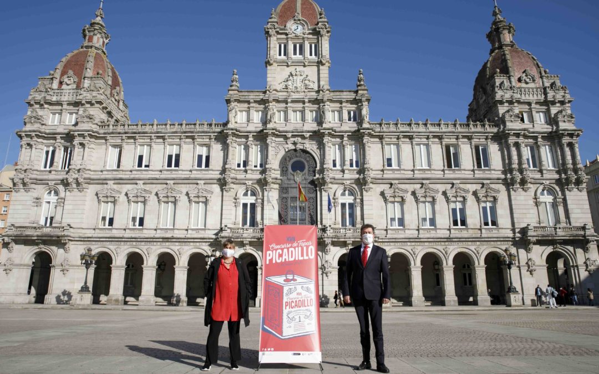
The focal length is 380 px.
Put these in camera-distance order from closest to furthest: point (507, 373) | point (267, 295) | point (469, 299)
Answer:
point (507, 373)
point (267, 295)
point (469, 299)

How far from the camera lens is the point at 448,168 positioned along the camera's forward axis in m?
40.5

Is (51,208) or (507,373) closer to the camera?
(507,373)

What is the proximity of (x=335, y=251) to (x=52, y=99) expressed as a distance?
36108 millimetres

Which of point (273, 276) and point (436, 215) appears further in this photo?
point (436, 215)

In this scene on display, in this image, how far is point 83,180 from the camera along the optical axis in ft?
130

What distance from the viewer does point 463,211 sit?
129 feet

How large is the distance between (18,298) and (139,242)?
1220 centimetres

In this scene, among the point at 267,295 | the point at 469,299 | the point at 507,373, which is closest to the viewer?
the point at 507,373

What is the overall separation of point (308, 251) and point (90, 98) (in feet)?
141

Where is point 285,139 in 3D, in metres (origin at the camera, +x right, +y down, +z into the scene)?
(-1.53, -5.11, 40.88)

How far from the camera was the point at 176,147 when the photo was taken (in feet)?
136

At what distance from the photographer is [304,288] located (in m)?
8.42

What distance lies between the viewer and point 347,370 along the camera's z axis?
768 cm

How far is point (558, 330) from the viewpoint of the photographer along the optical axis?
14711 millimetres

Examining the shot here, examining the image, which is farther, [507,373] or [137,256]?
[137,256]

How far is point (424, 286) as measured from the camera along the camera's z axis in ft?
129

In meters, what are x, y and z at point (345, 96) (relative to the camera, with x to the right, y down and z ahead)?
(5.08, -10.03, 41.81)

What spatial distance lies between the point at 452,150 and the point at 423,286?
1500cm

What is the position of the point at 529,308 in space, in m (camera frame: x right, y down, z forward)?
(19.08, 10.10, 31.20)

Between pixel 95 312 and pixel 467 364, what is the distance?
27.4 meters

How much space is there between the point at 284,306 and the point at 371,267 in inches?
83.7

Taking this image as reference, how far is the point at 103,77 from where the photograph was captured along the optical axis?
45312mm
